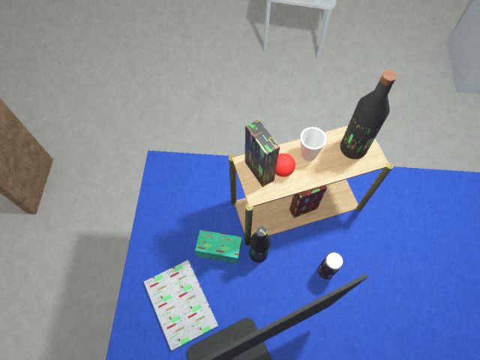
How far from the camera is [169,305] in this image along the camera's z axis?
122.6 centimetres

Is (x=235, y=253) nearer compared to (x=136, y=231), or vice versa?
(x=235, y=253)

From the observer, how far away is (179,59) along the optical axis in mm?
2844

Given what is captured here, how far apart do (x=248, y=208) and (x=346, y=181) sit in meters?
0.520

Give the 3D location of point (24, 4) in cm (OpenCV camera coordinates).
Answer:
(-165.8, -135.2, 308.7)

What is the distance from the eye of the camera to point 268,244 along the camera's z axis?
1.172 m

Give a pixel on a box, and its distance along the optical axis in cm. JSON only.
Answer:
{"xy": [307, 201], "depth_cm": 125.1}

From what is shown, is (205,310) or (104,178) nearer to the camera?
(205,310)

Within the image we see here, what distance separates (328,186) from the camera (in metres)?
1.406

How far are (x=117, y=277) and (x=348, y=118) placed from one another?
1.716 meters

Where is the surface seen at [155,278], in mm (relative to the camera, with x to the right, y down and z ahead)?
(-265, 310, 1261)

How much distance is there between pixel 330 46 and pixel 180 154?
6.185ft

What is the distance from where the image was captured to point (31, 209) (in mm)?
2274

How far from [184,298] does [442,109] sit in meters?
2.238

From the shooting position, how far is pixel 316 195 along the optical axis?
1.234 metres

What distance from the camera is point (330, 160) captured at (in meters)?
1.102

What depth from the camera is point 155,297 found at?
1.236m

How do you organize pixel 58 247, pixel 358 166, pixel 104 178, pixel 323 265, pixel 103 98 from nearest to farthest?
pixel 358 166 → pixel 323 265 → pixel 58 247 → pixel 104 178 → pixel 103 98
